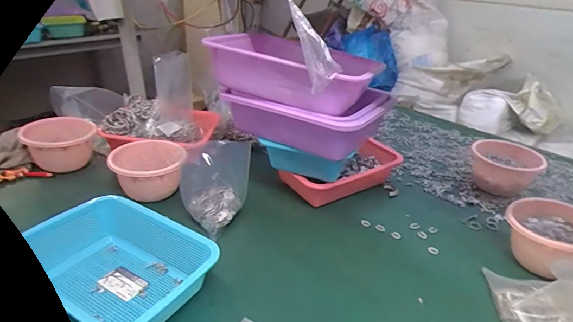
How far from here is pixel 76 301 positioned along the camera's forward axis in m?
0.528

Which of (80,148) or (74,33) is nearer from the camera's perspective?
(80,148)

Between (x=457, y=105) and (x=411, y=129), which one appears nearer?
(x=411, y=129)

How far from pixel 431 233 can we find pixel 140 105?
690 millimetres

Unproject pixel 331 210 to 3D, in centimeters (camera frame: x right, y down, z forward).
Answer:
(9.5, 10.4, 79.1)

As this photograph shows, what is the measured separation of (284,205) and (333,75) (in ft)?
1.067

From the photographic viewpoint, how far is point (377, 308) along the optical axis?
1.856 ft

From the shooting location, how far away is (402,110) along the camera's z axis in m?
1.260

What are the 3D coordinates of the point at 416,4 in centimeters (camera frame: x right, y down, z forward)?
(64.8, -78.1, 188.6)

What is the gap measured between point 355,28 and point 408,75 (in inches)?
16.51

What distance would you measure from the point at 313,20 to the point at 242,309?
1.837 meters

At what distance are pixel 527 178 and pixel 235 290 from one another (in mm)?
637

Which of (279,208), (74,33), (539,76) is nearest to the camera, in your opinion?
(279,208)

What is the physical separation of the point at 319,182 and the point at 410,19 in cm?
151.1

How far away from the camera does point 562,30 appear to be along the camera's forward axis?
1.607m

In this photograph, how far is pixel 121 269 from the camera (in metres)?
0.586

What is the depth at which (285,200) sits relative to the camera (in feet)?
2.665

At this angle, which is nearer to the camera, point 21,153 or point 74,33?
point 21,153

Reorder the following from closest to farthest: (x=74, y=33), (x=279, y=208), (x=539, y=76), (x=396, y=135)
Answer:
1. (x=279, y=208)
2. (x=396, y=135)
3. (x=74, y=33)
4. (x=539, y=76)

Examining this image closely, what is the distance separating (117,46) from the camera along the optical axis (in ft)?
5.445

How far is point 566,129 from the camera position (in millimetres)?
1675

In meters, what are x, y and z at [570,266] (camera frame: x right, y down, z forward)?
(0.384, 0.143, 0.512)

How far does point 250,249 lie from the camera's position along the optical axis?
0.677 m
